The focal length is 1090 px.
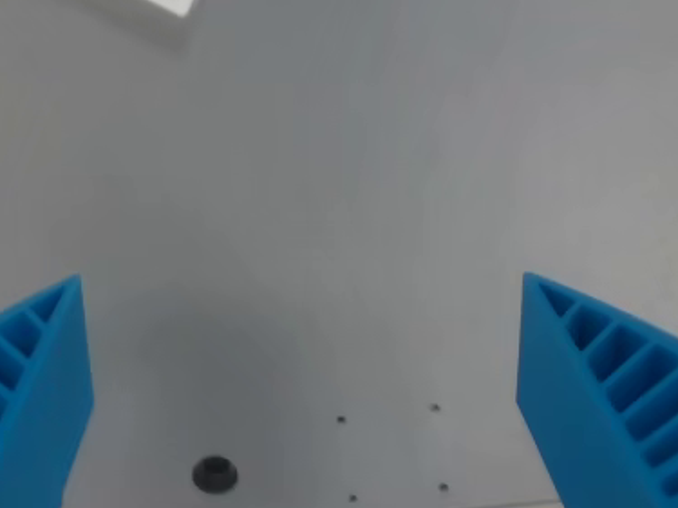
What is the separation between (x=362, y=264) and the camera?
1.295 feet

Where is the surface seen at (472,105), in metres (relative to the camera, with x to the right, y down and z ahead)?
(0.045, -0.050, 0.375)

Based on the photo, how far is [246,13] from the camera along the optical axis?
35.9 cm

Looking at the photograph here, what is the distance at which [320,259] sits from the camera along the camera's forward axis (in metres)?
0.39

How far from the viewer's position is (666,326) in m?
0.41

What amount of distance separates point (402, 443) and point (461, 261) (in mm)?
79

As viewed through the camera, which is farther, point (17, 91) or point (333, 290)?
point (333, 290)

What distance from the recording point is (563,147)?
382 mm

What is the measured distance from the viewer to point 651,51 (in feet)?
1.22

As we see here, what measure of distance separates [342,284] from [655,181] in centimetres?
11.5

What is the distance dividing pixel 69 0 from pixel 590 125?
0.585ft

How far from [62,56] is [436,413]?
0.622ft

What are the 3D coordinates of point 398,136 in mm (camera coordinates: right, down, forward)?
(20, -40, 377)

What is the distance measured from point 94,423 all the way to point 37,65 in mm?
138

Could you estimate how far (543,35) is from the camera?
367mm

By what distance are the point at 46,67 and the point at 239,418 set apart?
5.84 inches

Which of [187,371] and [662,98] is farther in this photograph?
[187,371]

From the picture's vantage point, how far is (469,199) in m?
0.39

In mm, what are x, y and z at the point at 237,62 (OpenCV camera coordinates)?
(-34, -64, 365)

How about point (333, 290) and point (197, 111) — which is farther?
point (333, 290)

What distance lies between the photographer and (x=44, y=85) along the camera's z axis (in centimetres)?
36.5
